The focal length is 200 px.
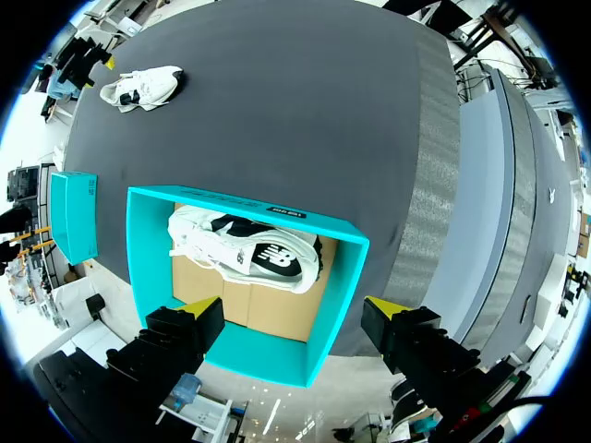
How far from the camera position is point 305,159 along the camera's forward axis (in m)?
0.338

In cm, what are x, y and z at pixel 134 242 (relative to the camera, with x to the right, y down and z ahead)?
(-28.7, 2.9, 26.3)

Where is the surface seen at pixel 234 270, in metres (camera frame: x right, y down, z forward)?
(-0.092, 0.068, 0.283)

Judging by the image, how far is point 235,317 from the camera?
401 mm

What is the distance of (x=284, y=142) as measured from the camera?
0.335m

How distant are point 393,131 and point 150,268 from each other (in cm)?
56.1

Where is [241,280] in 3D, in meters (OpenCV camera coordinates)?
(-0.078, 0.080, 0.273)

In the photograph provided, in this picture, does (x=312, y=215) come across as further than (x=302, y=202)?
No

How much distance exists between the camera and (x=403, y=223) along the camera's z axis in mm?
342

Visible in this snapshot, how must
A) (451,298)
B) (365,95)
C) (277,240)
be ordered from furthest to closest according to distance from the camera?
(451,298)
(365,95)
(277,240)

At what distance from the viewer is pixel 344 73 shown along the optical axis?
0.298 meters

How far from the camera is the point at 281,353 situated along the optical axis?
1.135 ft

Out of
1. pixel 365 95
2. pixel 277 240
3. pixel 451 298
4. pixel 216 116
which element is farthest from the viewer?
pixel 451 298

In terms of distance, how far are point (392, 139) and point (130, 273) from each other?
560 millimetres

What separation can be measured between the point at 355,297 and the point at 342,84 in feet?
1.434

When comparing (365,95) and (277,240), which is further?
(365,95)

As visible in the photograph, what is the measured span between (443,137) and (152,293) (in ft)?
2.385

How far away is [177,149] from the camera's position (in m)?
0.353

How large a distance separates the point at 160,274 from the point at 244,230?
0.856 feet

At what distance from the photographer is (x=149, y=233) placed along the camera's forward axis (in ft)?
0.998

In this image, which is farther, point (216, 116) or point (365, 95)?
point (216, 116)

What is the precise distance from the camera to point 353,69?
11.61 inches

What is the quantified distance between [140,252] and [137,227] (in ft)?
0.169
